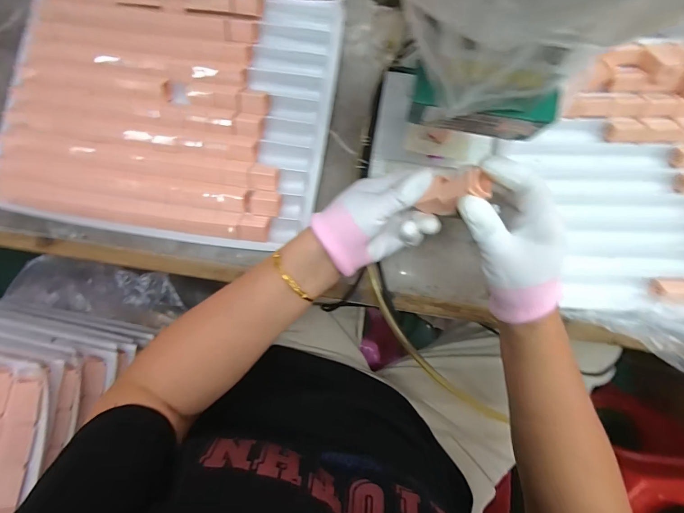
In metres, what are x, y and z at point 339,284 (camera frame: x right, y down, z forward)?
(-0.004, 0.030, 0.395)

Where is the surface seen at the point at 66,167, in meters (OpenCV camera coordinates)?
(-0.318, -0.103, 0.404)

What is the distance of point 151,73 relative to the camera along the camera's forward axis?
1.376 ft

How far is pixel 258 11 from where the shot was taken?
43.0 centimetres

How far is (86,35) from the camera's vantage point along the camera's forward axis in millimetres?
431

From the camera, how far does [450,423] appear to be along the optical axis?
1.549 ft

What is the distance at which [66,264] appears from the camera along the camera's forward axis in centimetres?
60.6

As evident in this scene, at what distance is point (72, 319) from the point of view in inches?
21.78

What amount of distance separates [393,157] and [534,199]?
156mm

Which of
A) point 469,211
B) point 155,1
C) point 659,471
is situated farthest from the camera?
point 659,471

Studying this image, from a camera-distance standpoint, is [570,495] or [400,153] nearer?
[570,495]

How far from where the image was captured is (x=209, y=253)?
1.405 ft

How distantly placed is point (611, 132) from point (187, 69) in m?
0.495

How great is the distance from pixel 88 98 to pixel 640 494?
0.940 metres

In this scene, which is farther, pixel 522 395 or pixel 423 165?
pixel 423 165

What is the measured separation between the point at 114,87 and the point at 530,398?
551 mm

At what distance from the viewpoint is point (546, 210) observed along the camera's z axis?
0.282 meters

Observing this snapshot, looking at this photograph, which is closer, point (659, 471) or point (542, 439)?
point (542, 439)

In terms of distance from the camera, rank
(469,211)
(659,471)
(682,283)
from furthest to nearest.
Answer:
(659,471)
(682,283)
(469,211)

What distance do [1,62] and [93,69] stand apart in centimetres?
16.3

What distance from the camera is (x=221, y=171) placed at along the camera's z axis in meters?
0.412

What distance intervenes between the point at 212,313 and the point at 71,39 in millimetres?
403

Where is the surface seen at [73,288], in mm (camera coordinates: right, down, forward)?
(-463, 55, 608)
